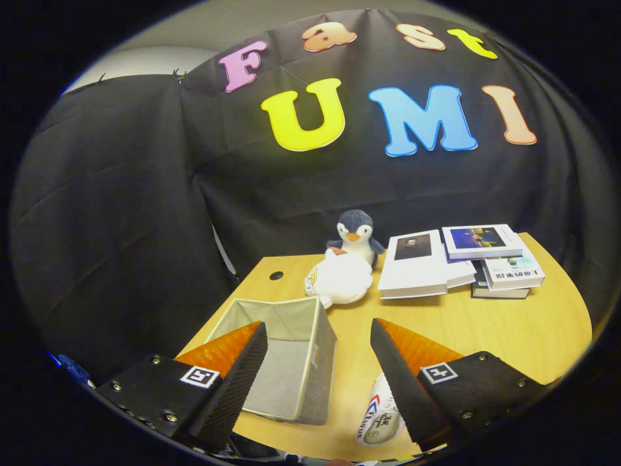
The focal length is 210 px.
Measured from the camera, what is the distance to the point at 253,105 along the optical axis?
0.75m

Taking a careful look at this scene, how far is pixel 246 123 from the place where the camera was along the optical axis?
31.51 inches

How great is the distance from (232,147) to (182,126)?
413 millimetres

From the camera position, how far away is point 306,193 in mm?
853

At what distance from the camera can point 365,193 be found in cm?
76.8

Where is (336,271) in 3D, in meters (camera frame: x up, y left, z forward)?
(-0.112, -0.066, 0.528)

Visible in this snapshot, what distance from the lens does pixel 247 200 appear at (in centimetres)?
96.5

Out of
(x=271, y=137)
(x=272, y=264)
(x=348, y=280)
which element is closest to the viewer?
(x=348, y=280)

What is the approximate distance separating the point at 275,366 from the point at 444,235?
2.042 feet

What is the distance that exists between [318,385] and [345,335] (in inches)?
8.32

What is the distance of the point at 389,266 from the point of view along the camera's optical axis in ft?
1.77

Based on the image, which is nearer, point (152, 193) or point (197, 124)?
point (152, 193)

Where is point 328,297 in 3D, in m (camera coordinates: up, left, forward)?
(-0.187, -0.046, 0.515)

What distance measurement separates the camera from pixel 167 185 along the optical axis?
2.771ft

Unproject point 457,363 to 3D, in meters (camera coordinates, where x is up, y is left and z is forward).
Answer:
(-0.067, -0.066, 0.060)

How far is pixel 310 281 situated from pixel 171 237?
747 millimetres

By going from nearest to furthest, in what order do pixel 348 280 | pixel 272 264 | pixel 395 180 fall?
pixel 348 280, pixel 395 180, pixel 272 264

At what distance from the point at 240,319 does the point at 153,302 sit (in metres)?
0.71

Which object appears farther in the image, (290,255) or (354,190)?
(290,255)

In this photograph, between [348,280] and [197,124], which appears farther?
[197,124]

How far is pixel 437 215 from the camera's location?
697 mm

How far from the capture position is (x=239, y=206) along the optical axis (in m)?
1.00

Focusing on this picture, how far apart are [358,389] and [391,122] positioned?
2.868 ft
